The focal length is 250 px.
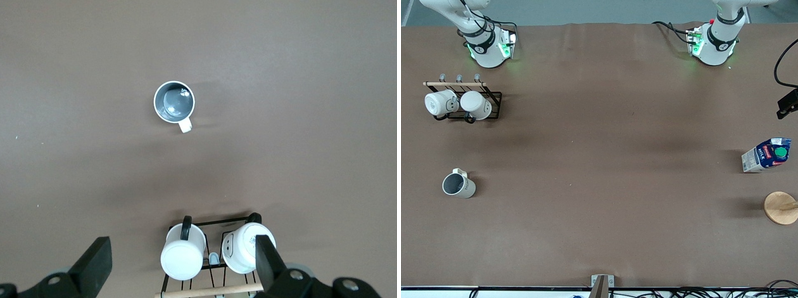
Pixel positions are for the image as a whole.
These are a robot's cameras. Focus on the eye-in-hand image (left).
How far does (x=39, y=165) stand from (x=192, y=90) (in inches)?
17.03

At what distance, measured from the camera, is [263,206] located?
0.619 metres

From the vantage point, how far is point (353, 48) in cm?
53.6

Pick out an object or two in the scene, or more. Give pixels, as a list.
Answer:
- black wire rack (211,276)

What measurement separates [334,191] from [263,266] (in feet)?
1.861

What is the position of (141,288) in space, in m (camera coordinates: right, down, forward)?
(-0.160, 0.393, 0.683)

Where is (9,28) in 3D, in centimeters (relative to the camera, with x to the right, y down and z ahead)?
(-43.1, -27.5, 55.8)

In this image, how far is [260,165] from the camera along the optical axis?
599 millimetres

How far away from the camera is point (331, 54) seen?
1.776 ft

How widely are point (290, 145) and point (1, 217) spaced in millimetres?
777

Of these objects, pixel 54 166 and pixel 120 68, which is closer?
pixel 120 68

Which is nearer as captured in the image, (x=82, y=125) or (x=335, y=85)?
(x=335, y=85)

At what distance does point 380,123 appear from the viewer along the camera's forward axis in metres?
0.567

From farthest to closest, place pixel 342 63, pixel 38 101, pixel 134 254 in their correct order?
pixel 134 254 > pixel 38 101 > pixel 342 63

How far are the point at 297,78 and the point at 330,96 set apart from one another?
88 mm

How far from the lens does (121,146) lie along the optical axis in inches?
23.73

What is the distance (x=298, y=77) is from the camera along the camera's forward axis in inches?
21.82

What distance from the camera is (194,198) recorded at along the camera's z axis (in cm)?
62.3
